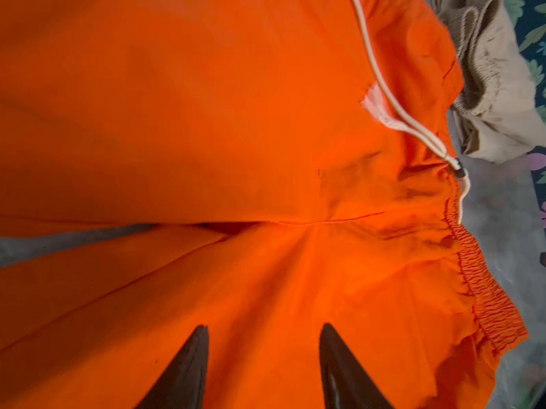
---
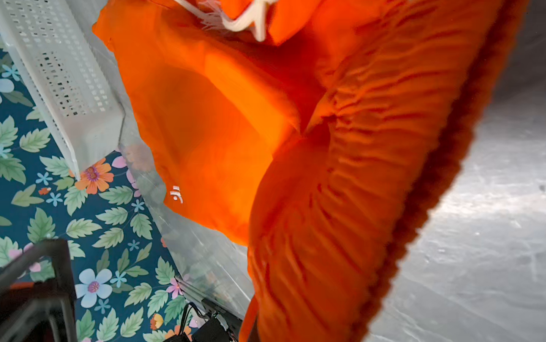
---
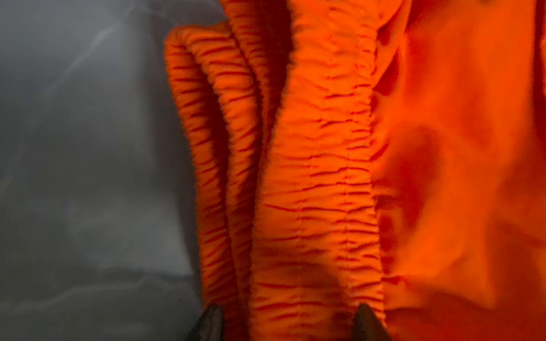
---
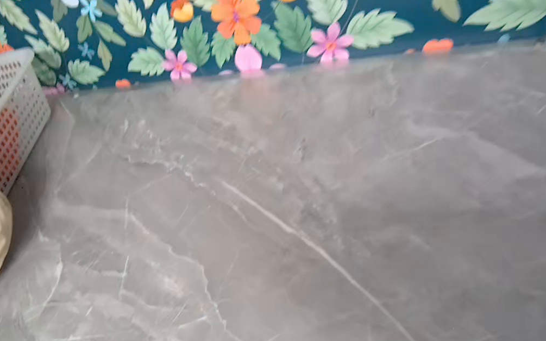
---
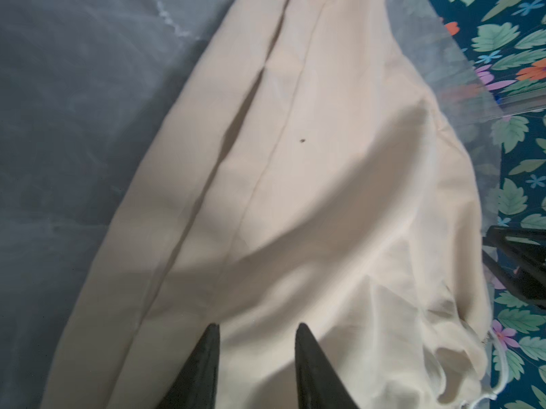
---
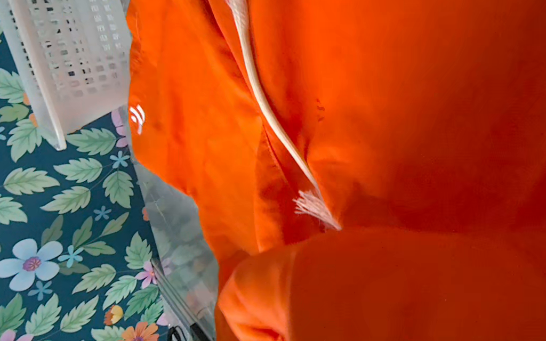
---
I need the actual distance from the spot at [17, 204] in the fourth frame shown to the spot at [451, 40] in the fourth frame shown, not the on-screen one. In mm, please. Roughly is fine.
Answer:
643 millimeters
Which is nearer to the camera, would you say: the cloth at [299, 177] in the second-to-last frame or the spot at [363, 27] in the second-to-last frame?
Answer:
the cloth at [299, 177] in the second-to-last frame
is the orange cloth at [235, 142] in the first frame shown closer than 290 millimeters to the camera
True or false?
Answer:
true
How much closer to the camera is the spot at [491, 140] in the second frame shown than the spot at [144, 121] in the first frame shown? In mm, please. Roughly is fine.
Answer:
33 millimeters
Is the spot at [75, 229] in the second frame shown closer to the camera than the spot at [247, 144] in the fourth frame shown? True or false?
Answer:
false
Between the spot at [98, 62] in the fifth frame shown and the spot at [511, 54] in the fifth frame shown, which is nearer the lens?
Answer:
the spot at [98, 62] in the fifth frame shown
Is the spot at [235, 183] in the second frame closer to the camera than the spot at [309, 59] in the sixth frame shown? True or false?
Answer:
false
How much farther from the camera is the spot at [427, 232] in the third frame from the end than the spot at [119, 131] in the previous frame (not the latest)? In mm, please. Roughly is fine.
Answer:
273 millimeters
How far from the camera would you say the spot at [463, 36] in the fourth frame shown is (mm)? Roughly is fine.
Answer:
505 millimeters
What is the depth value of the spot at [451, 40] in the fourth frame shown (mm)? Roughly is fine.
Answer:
512 millimeters
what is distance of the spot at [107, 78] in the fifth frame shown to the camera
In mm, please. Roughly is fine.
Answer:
79 millimeters
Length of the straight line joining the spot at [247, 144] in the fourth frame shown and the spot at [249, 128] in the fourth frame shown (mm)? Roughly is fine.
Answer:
25 millimeters
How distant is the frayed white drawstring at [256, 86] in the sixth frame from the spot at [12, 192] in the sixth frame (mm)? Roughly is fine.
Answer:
705 millimeters
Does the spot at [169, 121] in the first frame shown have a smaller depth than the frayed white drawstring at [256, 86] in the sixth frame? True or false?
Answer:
true
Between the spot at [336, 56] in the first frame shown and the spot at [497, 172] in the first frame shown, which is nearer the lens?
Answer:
the spot at [336, 56] in the first frame shown
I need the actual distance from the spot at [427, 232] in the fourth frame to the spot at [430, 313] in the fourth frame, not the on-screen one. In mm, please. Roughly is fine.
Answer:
70 millimeters
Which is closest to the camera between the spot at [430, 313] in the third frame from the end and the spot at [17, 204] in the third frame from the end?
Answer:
the spot at [430, 313] in the third frame from the end
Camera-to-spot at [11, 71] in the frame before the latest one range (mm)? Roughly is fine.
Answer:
64 millimeters
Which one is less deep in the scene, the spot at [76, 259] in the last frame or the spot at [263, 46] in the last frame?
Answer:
the spot at [263, 46] in the last frame
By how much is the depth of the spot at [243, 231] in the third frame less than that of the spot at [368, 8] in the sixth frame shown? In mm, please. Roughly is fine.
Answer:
30 millimeters
